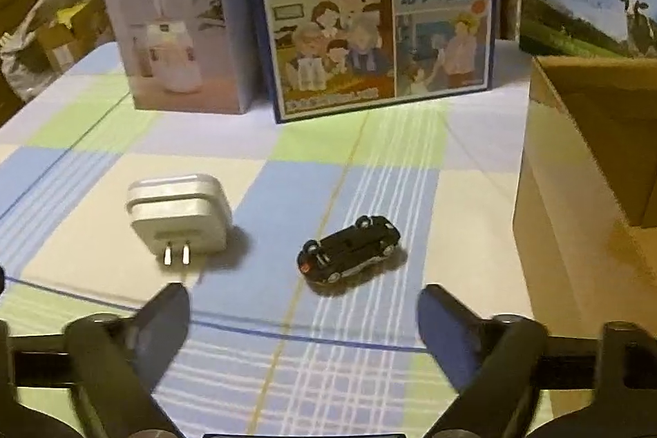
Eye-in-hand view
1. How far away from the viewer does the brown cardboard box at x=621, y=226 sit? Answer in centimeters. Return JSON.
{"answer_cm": 15.1}
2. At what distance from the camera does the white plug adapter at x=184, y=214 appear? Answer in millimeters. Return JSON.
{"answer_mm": 312}
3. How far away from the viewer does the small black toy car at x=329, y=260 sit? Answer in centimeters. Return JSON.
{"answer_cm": 31.2}
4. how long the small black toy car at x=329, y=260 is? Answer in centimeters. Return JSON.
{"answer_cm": 6.5}
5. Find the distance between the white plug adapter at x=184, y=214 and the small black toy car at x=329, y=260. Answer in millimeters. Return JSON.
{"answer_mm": 93}
